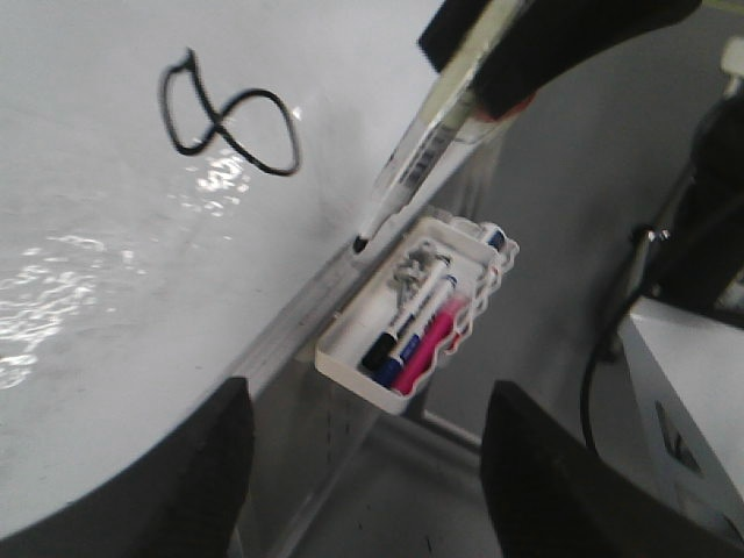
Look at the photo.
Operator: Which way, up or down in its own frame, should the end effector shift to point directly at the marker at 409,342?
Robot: down
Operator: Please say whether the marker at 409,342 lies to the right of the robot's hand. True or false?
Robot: true
